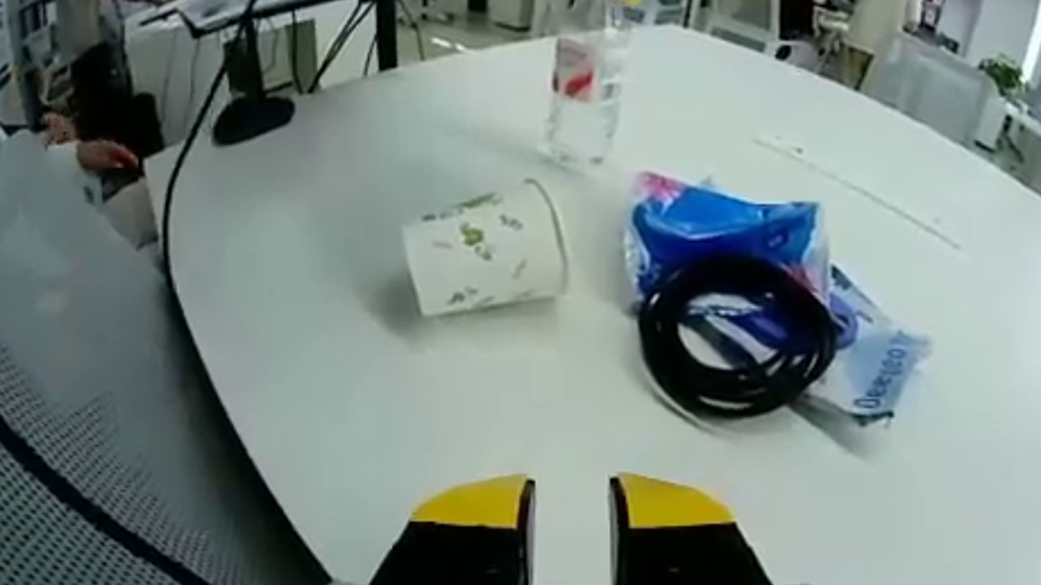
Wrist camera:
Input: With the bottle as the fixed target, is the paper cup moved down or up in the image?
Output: up
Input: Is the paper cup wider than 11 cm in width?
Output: No
